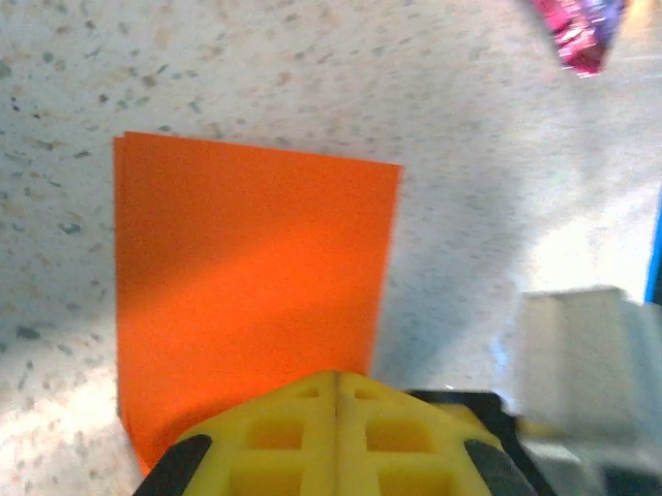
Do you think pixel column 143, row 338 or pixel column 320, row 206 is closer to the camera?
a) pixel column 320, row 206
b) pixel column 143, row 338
b
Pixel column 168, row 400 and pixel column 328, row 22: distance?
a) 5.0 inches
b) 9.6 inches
a
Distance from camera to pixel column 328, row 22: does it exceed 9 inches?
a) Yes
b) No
b
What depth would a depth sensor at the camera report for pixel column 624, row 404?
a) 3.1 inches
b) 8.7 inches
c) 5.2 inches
a
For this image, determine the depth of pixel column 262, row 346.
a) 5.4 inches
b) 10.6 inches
a
